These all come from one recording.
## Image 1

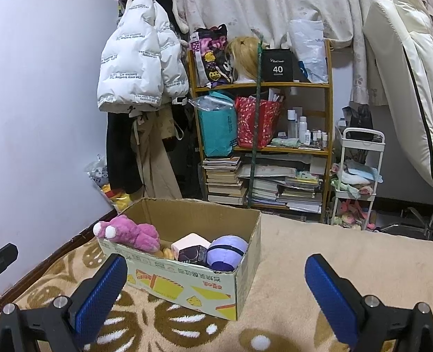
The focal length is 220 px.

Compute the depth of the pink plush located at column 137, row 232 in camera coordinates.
12.3 in
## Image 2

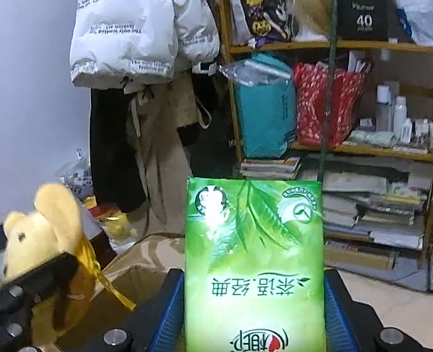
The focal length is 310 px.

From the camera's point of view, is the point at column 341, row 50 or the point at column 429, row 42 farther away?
the point at column 341, row 50
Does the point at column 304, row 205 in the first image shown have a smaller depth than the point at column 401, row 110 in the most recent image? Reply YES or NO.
NO
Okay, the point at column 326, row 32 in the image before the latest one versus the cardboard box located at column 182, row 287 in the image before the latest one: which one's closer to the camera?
the cardboard box located at column 182, row 287 in the image before the latest one
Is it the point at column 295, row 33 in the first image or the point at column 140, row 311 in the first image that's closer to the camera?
the point at column 140, row 311 in the first image
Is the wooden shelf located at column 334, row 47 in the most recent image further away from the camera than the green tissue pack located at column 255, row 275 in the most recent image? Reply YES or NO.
YES
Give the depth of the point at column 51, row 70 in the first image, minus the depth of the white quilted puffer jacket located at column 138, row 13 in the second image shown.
4.6 in
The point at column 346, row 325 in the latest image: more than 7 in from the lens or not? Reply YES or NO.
NO
